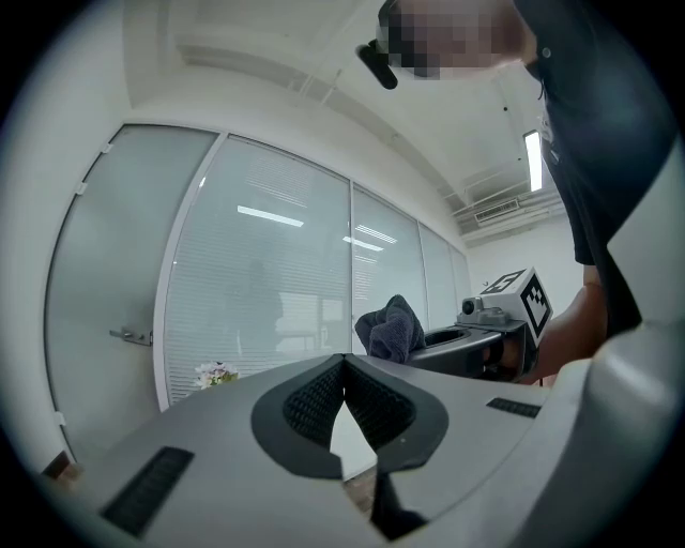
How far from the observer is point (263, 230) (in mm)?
853

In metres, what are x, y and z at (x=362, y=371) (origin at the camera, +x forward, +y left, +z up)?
(0.084, -0.012, -0.055)

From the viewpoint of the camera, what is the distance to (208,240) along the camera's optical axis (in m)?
0.68

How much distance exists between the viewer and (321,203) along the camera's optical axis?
3.612 ft

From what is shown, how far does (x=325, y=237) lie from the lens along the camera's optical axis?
1068 millimetres

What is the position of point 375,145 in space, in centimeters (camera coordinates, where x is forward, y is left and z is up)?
(172.3, -43.4, 168.8)

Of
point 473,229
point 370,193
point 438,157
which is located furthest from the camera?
point 473,229

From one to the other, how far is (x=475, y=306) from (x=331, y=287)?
89.4 centimetres

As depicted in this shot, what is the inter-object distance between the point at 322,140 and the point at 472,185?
8.651 ft

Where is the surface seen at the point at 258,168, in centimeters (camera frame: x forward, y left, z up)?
(88.1, 54.6, 70.9)

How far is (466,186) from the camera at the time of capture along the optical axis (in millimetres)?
2229

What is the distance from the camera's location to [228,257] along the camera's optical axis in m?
0.73

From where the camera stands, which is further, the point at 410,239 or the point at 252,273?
the point at 410,239

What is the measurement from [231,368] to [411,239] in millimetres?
1855

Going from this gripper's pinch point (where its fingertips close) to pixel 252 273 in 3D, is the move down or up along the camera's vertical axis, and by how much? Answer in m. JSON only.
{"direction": "up", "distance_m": 0.066}

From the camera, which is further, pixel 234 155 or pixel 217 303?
pixel 234 155

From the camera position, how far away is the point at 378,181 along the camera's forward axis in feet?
5.11

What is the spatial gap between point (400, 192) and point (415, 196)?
38.5 cm

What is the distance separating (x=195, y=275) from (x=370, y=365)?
2.954 ft

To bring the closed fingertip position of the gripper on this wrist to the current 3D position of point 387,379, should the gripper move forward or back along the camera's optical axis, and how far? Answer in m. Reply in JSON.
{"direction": "back", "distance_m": 0.040}

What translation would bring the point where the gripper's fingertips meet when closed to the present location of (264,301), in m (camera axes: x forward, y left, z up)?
(0.685, 0.409, -0.081)

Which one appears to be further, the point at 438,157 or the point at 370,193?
the point at 438,157

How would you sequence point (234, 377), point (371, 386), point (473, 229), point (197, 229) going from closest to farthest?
point (371, 386) → point (234, 377) → point (197, 229) → point (473, 229)

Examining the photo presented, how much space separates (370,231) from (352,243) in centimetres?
25.6

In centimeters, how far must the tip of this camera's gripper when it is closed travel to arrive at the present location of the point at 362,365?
2.0

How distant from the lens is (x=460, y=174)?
80.09 inches

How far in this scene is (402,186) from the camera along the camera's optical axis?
6.037 feet
